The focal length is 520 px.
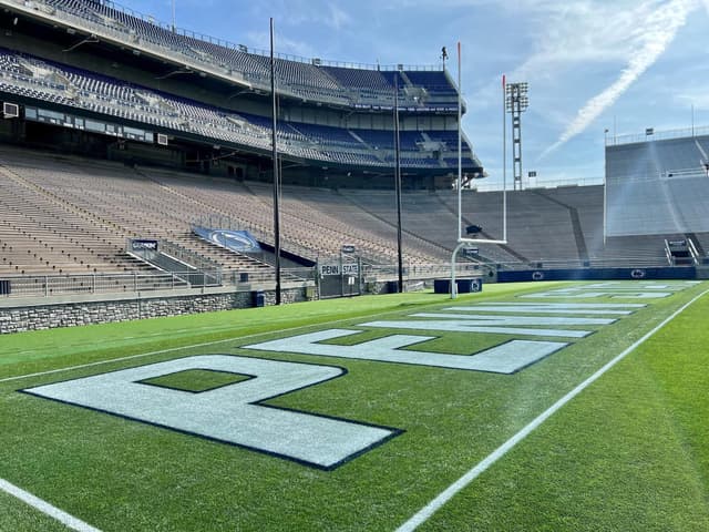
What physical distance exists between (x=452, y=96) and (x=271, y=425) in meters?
51.9

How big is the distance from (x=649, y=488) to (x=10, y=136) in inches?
1246

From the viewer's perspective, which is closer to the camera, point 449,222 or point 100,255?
point 100,255

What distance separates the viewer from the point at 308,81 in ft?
156

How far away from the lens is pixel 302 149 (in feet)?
137

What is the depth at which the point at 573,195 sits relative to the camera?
1818 inches

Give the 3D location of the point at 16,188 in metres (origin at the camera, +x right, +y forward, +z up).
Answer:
(-13.93, 21.20, 3.17)

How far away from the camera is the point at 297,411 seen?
4.18m

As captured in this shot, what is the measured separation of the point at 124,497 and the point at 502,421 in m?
2.56

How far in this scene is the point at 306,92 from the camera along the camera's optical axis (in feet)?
148

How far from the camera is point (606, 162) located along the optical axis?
5062cm

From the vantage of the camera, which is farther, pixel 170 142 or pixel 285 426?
pixel 170 142

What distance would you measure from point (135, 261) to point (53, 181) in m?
9.57

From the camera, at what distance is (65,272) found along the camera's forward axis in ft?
51.2

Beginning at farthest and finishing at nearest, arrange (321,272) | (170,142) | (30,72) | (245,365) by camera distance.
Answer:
1. (170,142)
2. (30,72)
3. (321,272)
4. (245,365)

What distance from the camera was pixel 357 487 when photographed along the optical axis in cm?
279

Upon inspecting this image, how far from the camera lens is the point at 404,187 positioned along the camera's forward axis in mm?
49719

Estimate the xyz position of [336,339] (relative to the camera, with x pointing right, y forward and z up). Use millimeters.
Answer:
(-289, 8148, -1165)

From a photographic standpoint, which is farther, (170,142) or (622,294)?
(170,142)

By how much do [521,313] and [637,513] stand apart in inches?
376

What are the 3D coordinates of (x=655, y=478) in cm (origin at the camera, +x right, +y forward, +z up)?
(164, 281, -116)

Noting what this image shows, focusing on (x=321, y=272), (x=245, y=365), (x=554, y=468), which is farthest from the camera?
(x=321, y=272)

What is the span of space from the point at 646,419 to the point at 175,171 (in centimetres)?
3489
